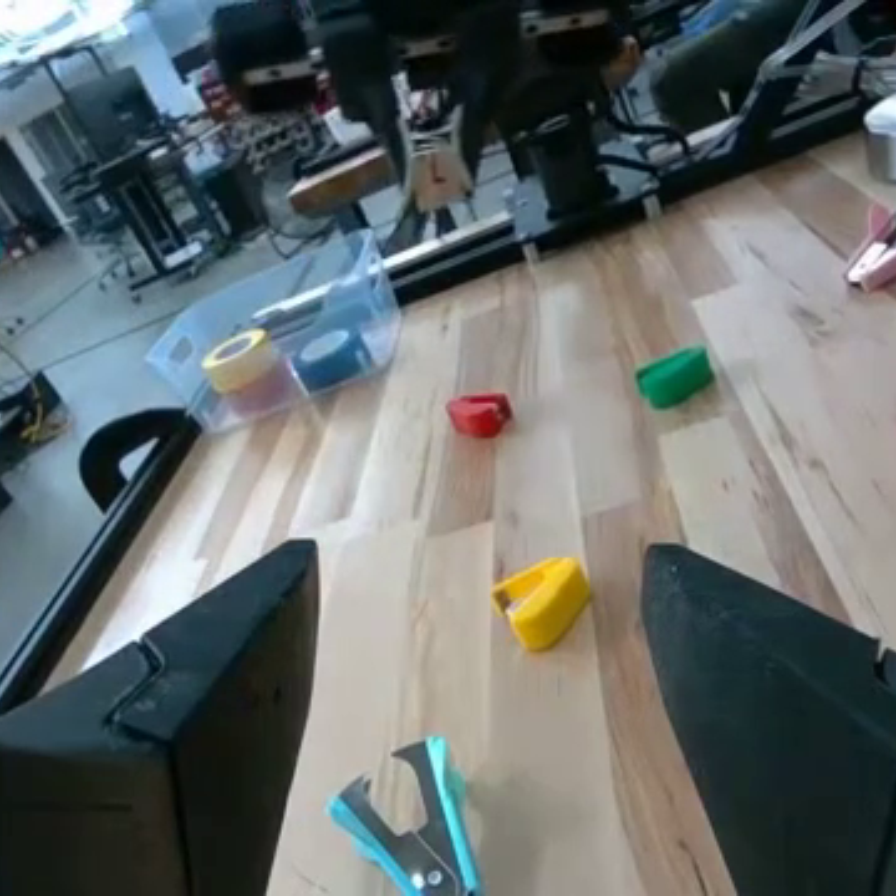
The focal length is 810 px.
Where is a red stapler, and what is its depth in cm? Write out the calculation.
Position in the image: (479, 411)
Edge pixels: (449, 415), (511, 415)
Span in pixels = 511 - 449 = 62 px
Real span ~ 3.8 cm
Distance from the camera = focal length * real span / span in pixels = 810 * 3.8 / 62 = 49.6 cm
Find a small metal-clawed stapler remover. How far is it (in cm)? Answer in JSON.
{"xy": [424, 857], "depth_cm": 25.3}
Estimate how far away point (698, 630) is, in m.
0.091
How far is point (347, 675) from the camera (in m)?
0.361
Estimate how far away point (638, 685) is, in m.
0.291
